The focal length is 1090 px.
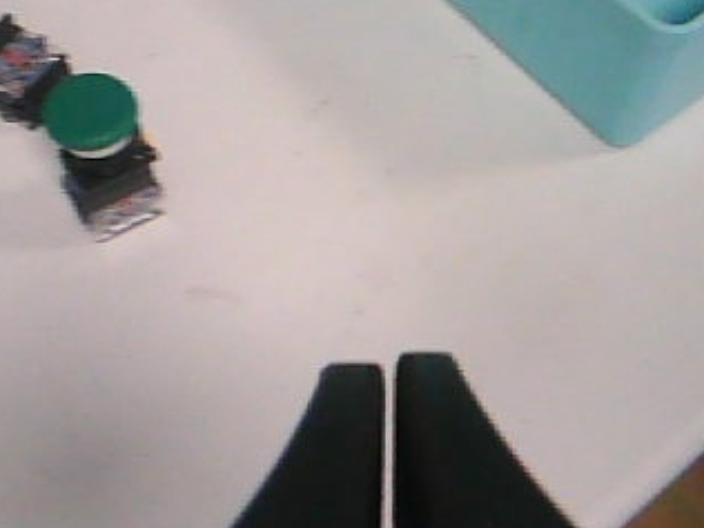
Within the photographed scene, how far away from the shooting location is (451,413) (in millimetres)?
100

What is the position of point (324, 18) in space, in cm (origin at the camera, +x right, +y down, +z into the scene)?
(-1.5, -12.8, 56.4)

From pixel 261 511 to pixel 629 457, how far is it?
39.6cm

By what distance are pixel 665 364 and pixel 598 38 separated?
14.6cm

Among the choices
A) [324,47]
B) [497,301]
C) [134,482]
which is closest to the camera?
[134,482]

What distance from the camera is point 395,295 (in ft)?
1.610

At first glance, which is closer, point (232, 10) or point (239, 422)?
point (239, 422)

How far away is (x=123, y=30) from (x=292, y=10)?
0.285ft

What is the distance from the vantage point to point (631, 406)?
0.467 metres

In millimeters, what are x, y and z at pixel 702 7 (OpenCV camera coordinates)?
(190, -138, 572)

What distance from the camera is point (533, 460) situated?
18.01 inches

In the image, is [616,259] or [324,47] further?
[324,47]

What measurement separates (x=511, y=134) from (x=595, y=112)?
43 mm

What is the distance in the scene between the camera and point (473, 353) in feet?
1.569

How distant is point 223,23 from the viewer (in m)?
0.562

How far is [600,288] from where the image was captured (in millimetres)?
492

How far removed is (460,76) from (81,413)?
0.240 meters

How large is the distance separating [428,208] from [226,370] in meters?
0.119

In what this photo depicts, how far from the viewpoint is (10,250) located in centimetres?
49.8

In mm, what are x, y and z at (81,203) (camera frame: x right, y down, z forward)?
(-117, -27, 482)

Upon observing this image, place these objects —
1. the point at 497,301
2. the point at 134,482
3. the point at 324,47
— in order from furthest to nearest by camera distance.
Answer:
the point at 324,47 → the point at 497,301 → the point at 134,482

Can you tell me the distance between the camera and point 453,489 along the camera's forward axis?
87mm

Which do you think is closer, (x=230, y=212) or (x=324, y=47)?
(x=230, y=212)
